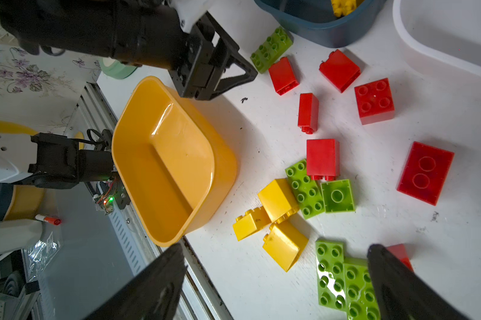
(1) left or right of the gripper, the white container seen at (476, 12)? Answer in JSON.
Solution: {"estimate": "right"}
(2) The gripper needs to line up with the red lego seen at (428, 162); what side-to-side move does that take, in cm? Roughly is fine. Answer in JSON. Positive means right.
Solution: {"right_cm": 15}
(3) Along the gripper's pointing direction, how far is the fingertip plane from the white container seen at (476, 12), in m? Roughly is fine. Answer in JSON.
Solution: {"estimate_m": 0.17}
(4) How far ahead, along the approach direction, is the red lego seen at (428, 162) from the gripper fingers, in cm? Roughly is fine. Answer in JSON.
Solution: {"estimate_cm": 10}
